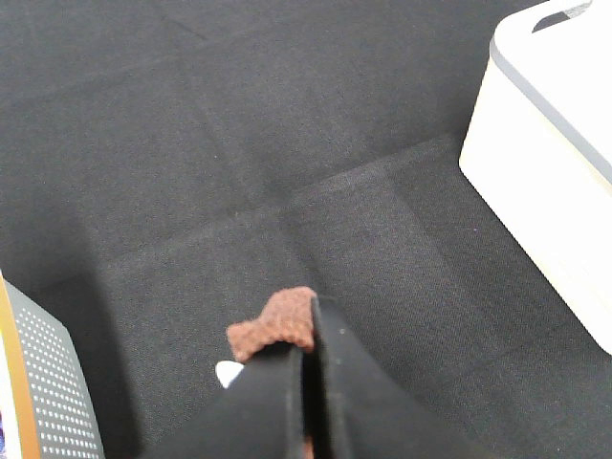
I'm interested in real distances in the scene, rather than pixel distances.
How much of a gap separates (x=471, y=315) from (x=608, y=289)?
0.458 feet

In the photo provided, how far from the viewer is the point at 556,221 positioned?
511 mm

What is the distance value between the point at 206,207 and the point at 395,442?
595 millimetres

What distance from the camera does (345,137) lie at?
2.267 feet

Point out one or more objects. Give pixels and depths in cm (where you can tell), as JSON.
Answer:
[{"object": "white box", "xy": [555, 142], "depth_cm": 46.6}, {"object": "small white tag", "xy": [228, 374]}, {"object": "towel", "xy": [278, 324], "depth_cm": 9.8}]

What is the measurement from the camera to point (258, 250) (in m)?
0.603

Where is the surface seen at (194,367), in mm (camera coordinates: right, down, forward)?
(-123, 178, 532)

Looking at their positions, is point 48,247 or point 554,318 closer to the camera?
point 554,318

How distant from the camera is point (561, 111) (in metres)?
0.447

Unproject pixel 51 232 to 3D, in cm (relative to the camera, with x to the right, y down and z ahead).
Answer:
(-33.2, 3.2, 62.5)

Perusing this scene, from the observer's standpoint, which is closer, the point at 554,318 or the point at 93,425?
the point at 93,425

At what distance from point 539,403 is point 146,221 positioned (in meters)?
0.511

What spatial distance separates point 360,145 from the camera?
2.238ft

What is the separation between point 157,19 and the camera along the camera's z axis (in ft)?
2.746

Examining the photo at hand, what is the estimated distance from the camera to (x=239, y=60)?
779 millimetres

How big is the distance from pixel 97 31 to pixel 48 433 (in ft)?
2.223

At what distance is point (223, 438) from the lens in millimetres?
63

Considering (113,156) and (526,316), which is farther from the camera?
(113,156)
